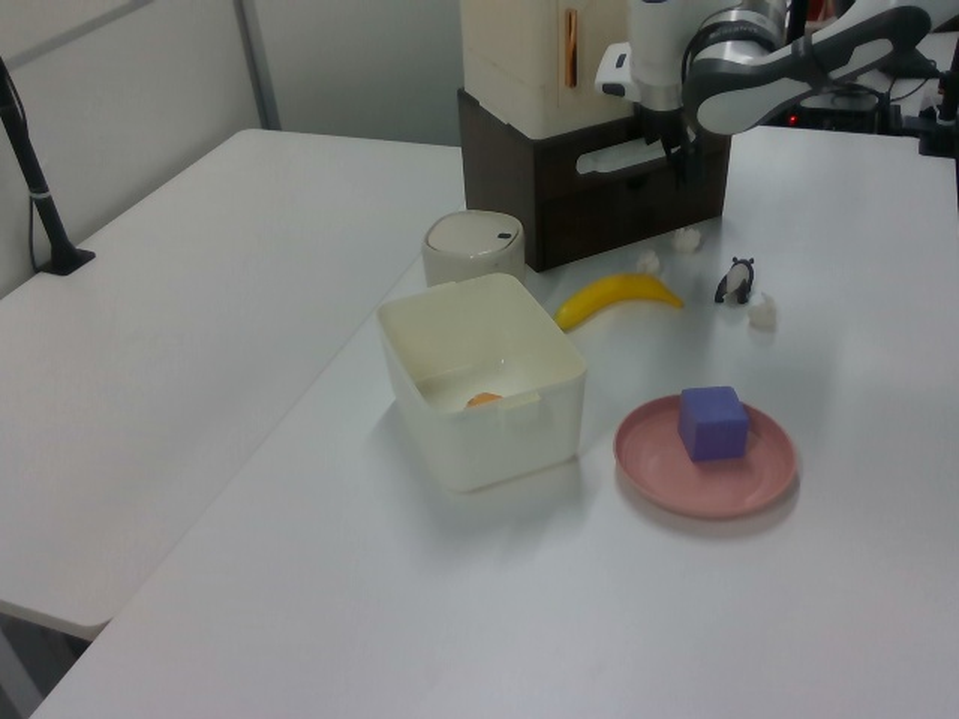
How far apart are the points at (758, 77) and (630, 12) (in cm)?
17.7
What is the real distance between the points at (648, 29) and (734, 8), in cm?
9.6
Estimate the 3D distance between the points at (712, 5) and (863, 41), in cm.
18.0
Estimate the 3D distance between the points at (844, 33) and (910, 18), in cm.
6.0
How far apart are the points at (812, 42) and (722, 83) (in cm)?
9.6
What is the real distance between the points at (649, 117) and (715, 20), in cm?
18.3
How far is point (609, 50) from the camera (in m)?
1.176
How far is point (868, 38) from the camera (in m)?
0.902
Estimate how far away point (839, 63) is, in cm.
93.1
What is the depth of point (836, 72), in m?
0.942
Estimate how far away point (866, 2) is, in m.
0.899
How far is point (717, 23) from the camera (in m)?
1.016
